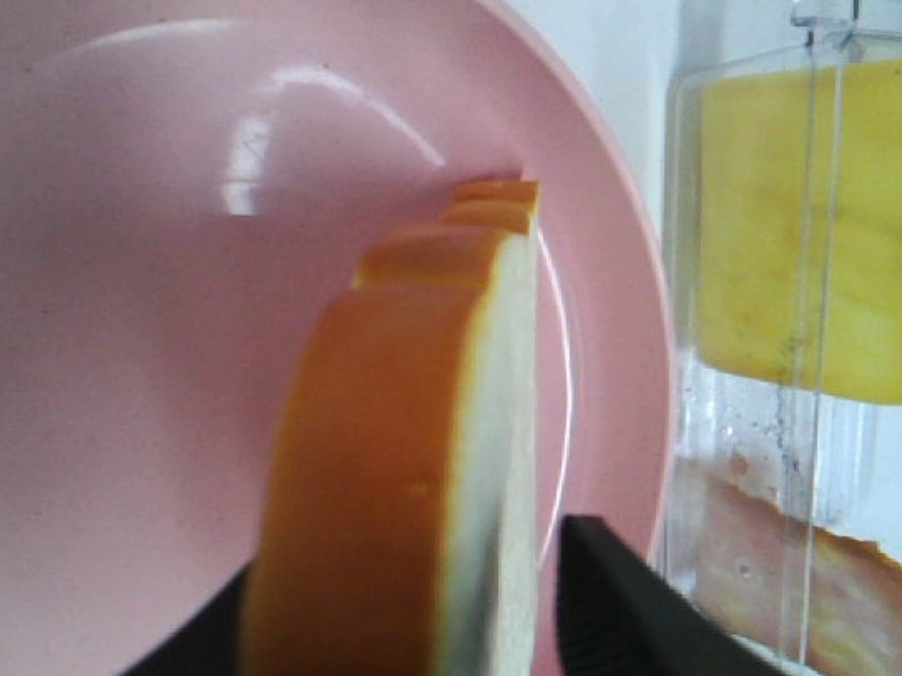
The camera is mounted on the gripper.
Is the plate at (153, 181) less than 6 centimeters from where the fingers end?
no
